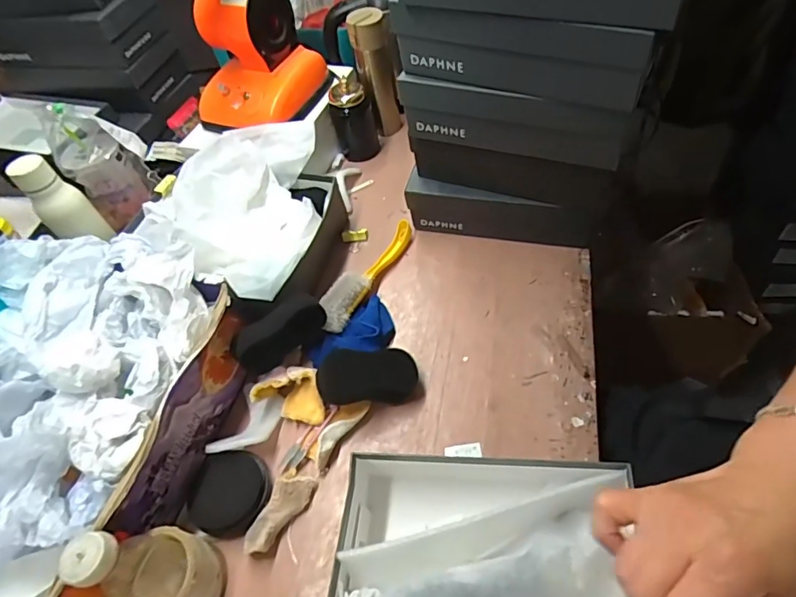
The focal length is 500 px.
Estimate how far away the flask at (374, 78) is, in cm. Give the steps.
Edge pixels: (363, 6), (390, 135)
Physical size across the view ≈ 25.4 cm
Apparent size = √((390 − 363)² + (135 − 6)²) = 132 px
Distance from the camera = focal length × physical size ÷ apparent size = 500 × 25.4 ÷ 132 = 96.2 cm
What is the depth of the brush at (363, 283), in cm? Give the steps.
Edge pixels: (409, 222), (323, 328)
Physical size across the view ≈ 21.6 cm
Apparent size = √((409 − 323)² + (328 − 222)²) = 136 px
Distance from the camera = focal length × physical size ÷ apparent size = 500 × 21.6 ÷ 136 = 79.4 cm
